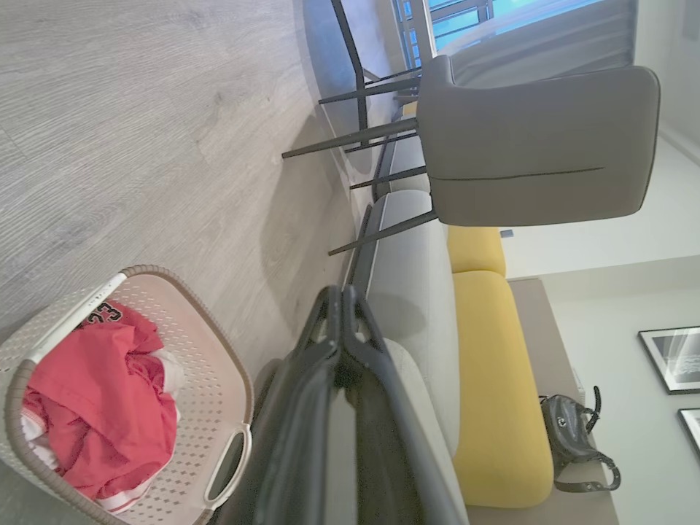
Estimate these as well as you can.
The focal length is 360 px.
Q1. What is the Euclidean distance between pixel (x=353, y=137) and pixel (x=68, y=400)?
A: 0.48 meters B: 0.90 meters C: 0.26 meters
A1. B: 0.90 meters

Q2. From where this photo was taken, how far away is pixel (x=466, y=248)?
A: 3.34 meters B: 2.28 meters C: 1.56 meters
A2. B: 2.28 meters

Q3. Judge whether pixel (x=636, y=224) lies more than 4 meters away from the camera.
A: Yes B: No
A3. B: No

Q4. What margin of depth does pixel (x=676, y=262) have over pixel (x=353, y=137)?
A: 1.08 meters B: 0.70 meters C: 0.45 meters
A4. A: 1.08 meters

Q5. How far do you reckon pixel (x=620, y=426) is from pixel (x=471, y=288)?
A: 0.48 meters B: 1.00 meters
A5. B: 1.00 meters

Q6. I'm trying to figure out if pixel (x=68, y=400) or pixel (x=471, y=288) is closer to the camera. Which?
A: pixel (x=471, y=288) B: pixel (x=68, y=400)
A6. B: pixel (x=68, y=400)

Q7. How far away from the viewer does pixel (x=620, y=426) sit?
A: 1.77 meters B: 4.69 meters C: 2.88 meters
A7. A: 1.77 meters

